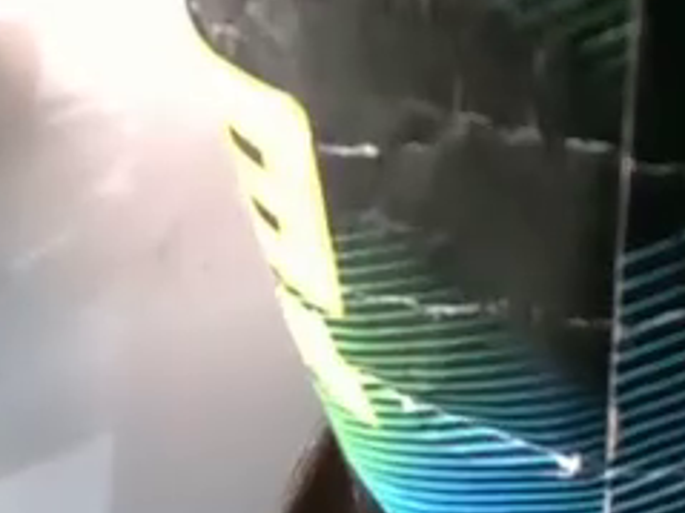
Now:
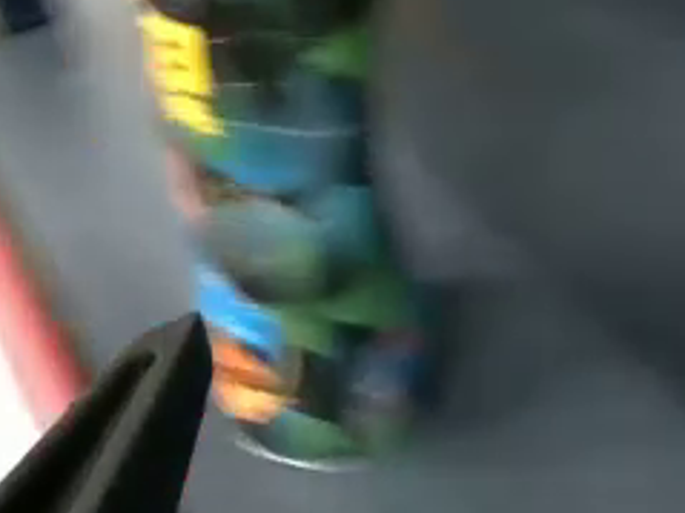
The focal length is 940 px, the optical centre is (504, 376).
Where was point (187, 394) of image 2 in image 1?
on the gripper
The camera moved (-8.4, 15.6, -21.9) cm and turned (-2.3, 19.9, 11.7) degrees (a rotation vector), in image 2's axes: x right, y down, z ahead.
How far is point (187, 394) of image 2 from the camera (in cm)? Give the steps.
Same point in image 1: it moves with the camera, so can't triangulate
Estimated depth: about 11.2 cm
